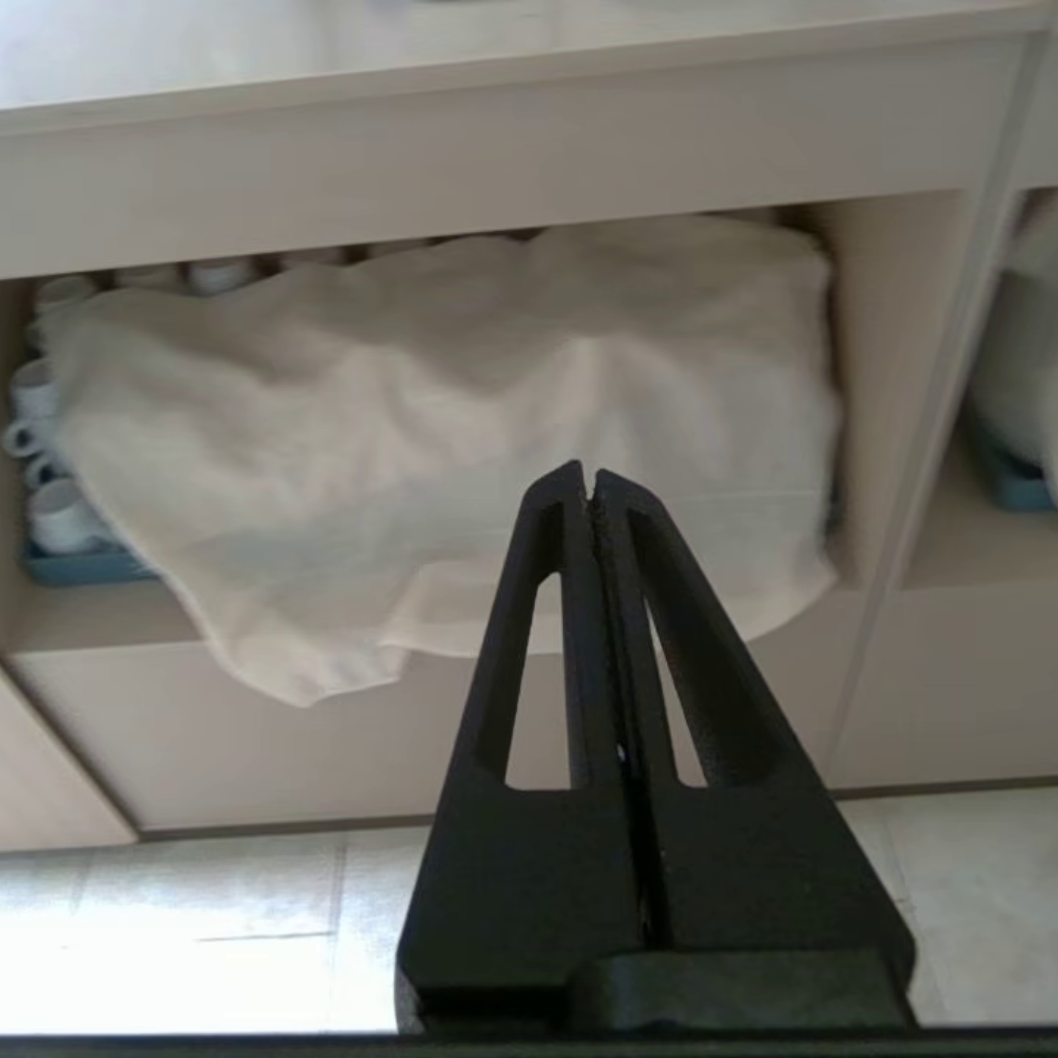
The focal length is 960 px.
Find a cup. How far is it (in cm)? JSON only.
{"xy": [71, 531], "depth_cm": 91.5}
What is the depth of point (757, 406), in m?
0.826
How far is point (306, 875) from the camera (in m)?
1.129
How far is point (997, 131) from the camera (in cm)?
55.4
